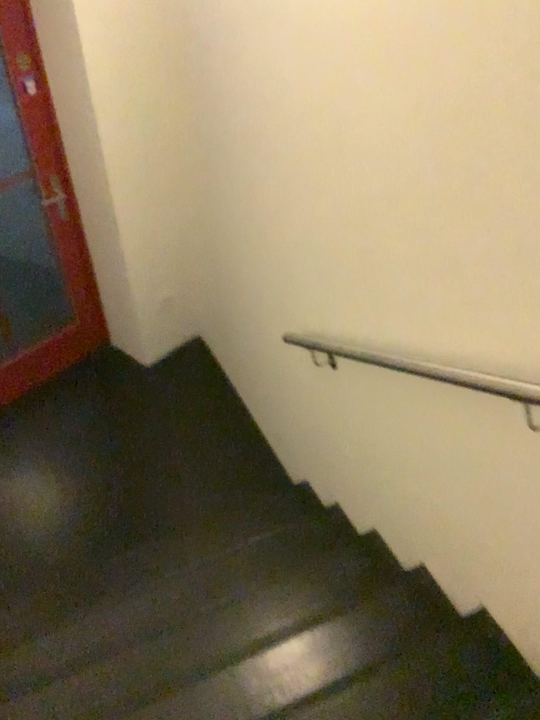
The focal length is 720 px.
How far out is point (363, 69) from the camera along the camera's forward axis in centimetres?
171

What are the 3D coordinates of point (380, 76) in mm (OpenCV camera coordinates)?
(255, -654, 1655)

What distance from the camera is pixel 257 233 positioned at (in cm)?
278

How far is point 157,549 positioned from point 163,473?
53 cm

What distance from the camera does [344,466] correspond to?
2684mm

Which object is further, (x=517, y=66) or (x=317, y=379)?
(x=317, y=379)

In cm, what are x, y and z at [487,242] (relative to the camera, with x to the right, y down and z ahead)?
(45, -24, 147)

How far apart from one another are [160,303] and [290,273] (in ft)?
4.47

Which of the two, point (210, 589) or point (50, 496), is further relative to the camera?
point (50, 496)

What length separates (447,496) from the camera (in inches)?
78.3

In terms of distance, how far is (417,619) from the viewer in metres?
2.11

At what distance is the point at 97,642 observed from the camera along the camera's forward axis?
94.5 inches

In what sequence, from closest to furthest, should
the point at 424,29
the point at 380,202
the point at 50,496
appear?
the point at 424,29, the point at 380,202, the point at 50,496

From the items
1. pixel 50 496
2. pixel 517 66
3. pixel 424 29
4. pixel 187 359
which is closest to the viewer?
pixel 517 66

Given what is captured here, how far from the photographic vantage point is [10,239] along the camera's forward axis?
11.5 ft

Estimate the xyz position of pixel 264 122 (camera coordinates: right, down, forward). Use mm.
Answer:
(-20, -787, 2392)

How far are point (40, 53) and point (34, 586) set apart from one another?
86.7 inches

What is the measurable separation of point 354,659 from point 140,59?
97.2 inches

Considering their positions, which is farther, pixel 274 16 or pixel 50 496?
pixel 50 496

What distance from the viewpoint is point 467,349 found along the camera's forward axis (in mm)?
1674

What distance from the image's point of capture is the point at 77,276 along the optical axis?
3757 mm

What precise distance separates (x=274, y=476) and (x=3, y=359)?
1572 millimetres

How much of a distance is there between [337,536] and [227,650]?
715 millimetres
